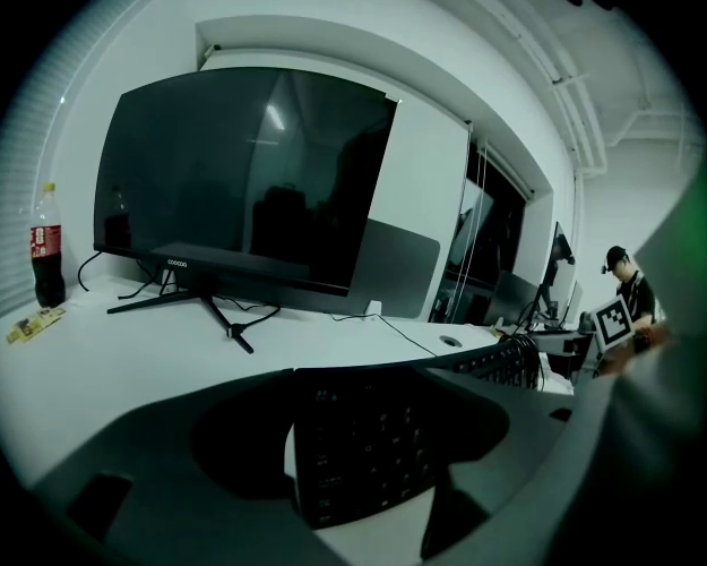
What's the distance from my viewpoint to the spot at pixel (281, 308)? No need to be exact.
Looks like 405 millimetres.
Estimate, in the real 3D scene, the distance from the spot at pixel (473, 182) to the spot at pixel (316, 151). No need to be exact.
About 1047 millimetres.
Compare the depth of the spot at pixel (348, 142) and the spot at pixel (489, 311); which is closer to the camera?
Should be the spot at pixel (348, 142).
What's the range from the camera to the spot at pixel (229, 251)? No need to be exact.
It's 238 millimetres away.
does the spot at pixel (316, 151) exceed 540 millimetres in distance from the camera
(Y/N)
N
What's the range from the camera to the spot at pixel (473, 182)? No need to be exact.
807 millimetres.
